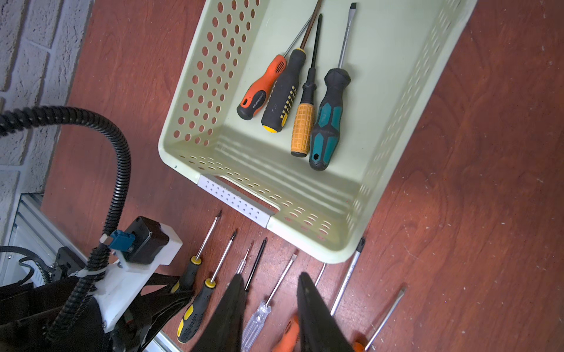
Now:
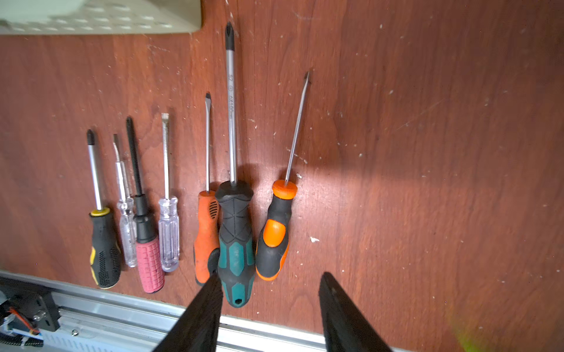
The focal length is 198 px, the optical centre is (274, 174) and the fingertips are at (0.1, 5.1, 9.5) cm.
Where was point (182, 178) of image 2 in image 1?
[282, 295]
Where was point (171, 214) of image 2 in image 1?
[261, 318]
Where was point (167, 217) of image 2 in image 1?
[258, 320]
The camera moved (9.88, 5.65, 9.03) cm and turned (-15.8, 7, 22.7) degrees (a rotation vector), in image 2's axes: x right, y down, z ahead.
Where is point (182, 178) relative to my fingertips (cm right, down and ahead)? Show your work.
In image 1: (282, 295)
Lens distortion: small
Corrected for the turn = (282, 295) rotated by (15.8, -7, -22.7) degrees = (289, 224)
Parallax in x = 289 - 182 = 107 px
Pixels from centre = 289 - 274 = 15 px
Depth = (focal length * move right - pixels from centre * move ahead) / parallax = (198 * 9.88 - 15 * 9.03) / 107 = (1956.24 - 135.45) / 107 = 1820.79 / 107 = 17.0 cm
Right of the camera = (x - centre x) * depth / focal length = (182 - 274) * 17.0 / 198 = -7.9 cm
Down from the camera = (y - centre y) * depth / focal length = (178 - 174) * 17.0 / 198 = 0.3 cm
Offset = (right, down, depth) - fingertips = (-7.9, 0.3, 17.0) - (0.1, 5.1, 9.5) = (-8.0, -4.8, 7.5) cm
Between the fingers? no
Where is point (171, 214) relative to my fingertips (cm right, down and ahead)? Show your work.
In image 1: (261, 318)
Lens distortion: small
Corrected for the turn = (261, 318) rotated by (15.8, -7, -22.7) degrees = (280, 247)
Parallax in x = 280 - 171 = 109 px
Pixels from centre = 280 - 274 = 6 px
Depth = (focal length * move right - pixels from centre * move ahead) / parallax = (198 * 9.88 - 6 * 9.03) / 109 = (1956.24 - 54.18) / 109 = 1902.06 / 109 = 17.5 cm
Right of the camera ≈ -9.2 cm
Down from the camera ≈ 3.4 cm
Offset = (right, down, depth) - fingertips = (-9.2, 3.4, 17.5) - (0.1, 5.1, 9.5) = (-9.3, -1.7, 8.0) cm
Between the fingers? no
